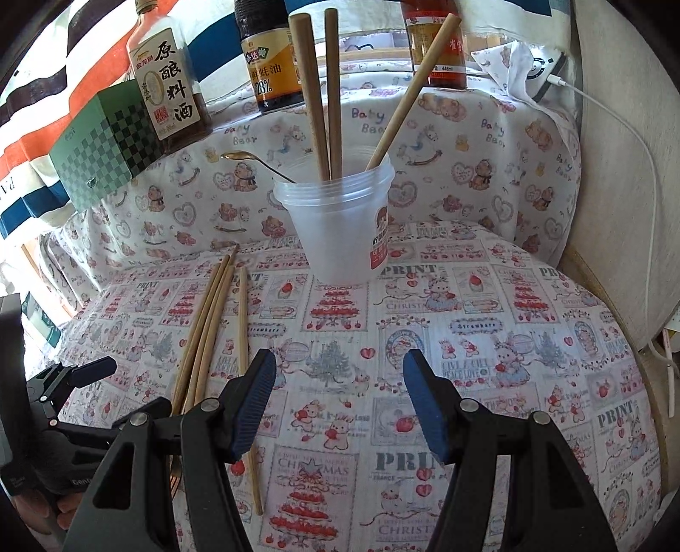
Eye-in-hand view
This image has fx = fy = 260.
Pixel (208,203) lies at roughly 27.6 cm from the camera.
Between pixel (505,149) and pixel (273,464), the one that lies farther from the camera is pixel (505,149).
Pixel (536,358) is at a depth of 14.8 cm.
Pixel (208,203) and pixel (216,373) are 20.2 cm apart.
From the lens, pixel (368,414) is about 15.0 cm away.
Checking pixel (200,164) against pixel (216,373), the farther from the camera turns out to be pixel (200,164).
